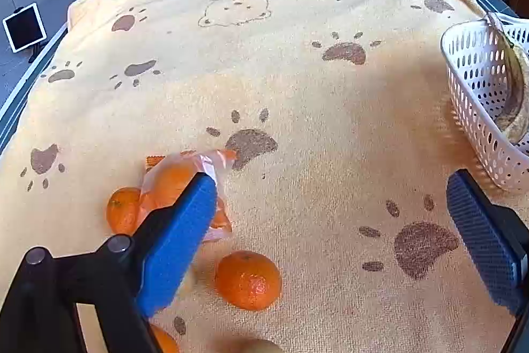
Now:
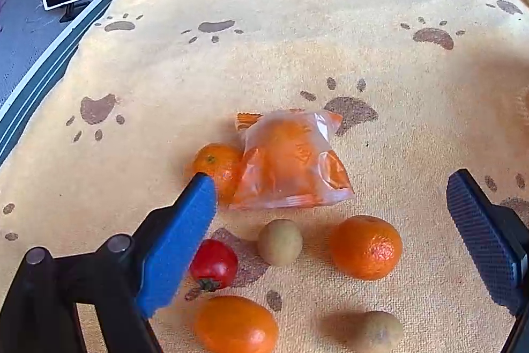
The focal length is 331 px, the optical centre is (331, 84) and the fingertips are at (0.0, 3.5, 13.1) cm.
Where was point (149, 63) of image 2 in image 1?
[84, 111]
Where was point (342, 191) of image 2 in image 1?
[219, 230]
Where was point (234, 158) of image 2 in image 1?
[135, 202]
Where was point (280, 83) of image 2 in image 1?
[188, 122]
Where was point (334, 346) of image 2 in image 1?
out of view
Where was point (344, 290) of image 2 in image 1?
[237, 318]
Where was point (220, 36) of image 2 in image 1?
[140, 79]
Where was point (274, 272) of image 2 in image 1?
[179, 300]
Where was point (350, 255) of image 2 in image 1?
[228, 289]
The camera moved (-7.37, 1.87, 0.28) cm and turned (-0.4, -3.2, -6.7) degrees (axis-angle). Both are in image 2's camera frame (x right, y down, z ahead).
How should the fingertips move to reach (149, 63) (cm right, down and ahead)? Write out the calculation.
Same point in image 1: (84, 111)
Lens distortion: too large to triangulate
Estimated depth ≈ 30.2 cm
Right of the camera ≈ -18.7 cm
Down from the camera ≈ -2.2 cm
From the fingertips = (right, down, depth) − fingertips = (-18.7, -2.2, 30.2) − (0.0, 3.5, 13.1) = (-18.7, -5.7, 17.1) cm
Between the fingers? no
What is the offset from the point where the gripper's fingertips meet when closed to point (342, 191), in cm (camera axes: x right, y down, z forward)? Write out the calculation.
Same point in image 1: (219, 230)
Lens distortion: too large to triangulate
Estimated depth ≈ 17.8 cm
Right of the camera ≈ 0.6 cm
Down from the camera ≈ 6.0 cm
From the fingertips = (right, down, depth) − fingertips = (0.6, 6.0, 17.8) − (0.0, 3.5, 13.1) = (0.6, 2.5, 4.7) cm
Between the fingers? no
